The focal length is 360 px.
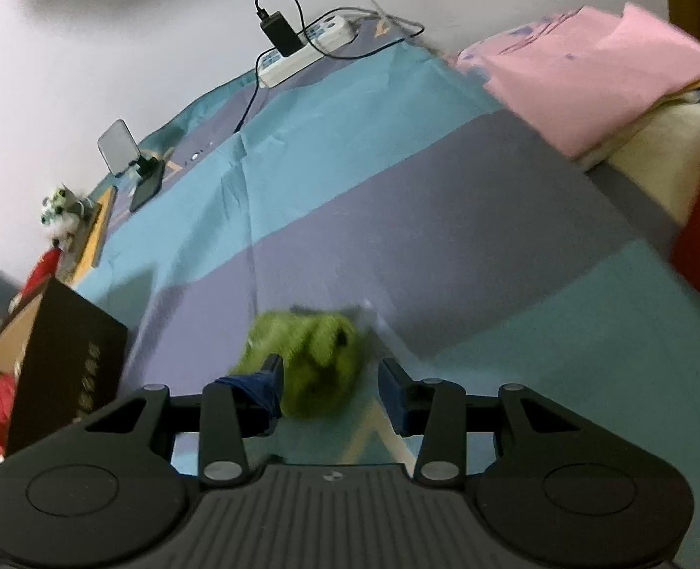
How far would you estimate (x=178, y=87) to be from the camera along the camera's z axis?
530 mm

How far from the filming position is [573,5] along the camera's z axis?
528 mm

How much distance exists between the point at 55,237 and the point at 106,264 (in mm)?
282

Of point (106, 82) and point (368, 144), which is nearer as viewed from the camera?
point (368, 144)

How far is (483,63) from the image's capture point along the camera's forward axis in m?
0.391

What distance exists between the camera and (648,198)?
0.889 feet

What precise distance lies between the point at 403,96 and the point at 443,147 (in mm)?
100

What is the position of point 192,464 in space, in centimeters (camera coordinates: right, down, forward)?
(-11.0, 12.9, 22.4)

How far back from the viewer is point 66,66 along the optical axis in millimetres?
411

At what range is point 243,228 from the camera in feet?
1.098

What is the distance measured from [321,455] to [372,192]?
0.194 metres

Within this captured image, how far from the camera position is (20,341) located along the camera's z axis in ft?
1.117

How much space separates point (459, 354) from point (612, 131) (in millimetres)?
308

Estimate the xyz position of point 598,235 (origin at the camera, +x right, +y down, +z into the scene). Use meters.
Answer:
(0.148, -0.028, 0.183)

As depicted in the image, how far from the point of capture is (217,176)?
400 mm

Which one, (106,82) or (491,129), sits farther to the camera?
(106,82)

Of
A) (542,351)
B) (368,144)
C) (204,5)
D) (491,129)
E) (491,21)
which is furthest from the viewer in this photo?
(491,21)

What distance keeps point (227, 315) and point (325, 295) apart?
89 mm

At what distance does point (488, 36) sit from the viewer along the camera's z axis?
1.903 ft

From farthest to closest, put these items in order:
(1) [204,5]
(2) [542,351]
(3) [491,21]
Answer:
(3) [491,21] > (1) [204,5] > (2) [542,351]

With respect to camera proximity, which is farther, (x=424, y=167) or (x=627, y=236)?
(x=424, y=167)

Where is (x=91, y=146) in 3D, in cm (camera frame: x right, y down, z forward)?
(-49.4, -26.1, 54.7)

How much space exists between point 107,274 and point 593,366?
1.786ft
